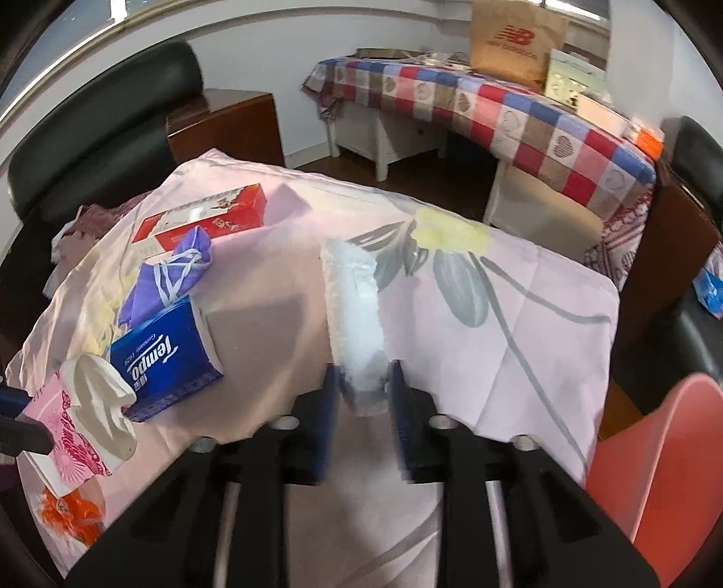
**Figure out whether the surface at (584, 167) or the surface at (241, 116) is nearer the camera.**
the surface at (241, 116)

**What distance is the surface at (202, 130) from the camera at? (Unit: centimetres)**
roughly 31.3 centimeters

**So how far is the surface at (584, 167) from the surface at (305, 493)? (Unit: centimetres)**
roughly 74.0 centimeters

